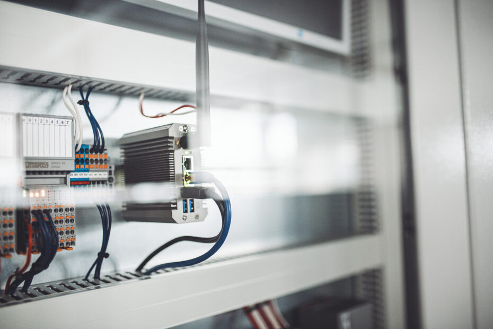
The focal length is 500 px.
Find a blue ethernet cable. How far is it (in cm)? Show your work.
Pixel: (222, 234)
Endpoints: (181, 267), (225, 188)
Span in the image = sqrt((225 - 181)**2 + (267 - 188)**2) = 90 px
Real span ~ 8.5 cm
Distance = focal length * real span / span in the image = 500 * 8.5 / 90 = 47.2 cm
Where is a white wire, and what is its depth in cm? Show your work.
Pixel: (78, 119)
Endpoints: (70, 84), (79, 149)
Span in the image = sqrt((79 - 70)**2 + (149 - 84)**2) = 66 px
Real span ~ 6.0 cm
Distance = focal length * real span / span in the image = 500 * 6.0 / 66 = 45.5 cm
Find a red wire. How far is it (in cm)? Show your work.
Pixel: (26, 258)
Endpoints: (6, 293), (32, 227)
Span in the image = sqrt((32 - 6)**2 + (293 - 227)**2) = 71 px
Real span ~ 5.9 cm
Distance = focal length * real span / span in the image = 500 * 5.9 / 71 = 41.5 cm
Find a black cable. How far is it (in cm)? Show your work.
Pixel: (187, 237)
Endpoints: (135, 269), (223, 214)
Span in the image = sqrt((223 - 135)**2 + (269 - 214)**2) = 104 px
Real span ~ 10.0 cm
Distance = focal length * real span / span in the image = 500 * 10.0 / 104 = 48.1 cm
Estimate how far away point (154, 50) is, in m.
0.496
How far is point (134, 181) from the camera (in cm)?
48.5
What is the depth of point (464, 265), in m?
0.577
